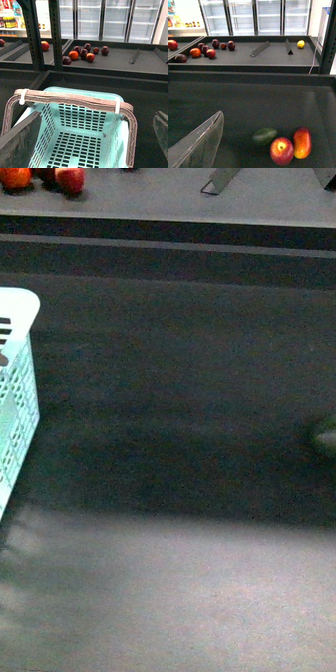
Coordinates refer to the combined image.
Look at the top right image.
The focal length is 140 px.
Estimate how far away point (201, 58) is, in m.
1.19
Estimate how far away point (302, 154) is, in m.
0.46
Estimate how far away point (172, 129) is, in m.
0.58
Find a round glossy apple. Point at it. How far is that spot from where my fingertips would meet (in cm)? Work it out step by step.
Where the fingertips would meet: pixel (280, 117), depth ≈ 10.0 cm
Round glossy apple: pixel (281, 151), depth ≈ 43.9 cm
Ahead = object depth - fingertip depth = 43.9 - 10.0 = 33.9 cm
Right of the fingertips ≈ 3.1 cm
Down from the fingertips ≈ 18.5 cm
Total distance = √(ahead² + right² + down²) = √(33.9² + 3.1² + 18.5²) = 38.7 cm
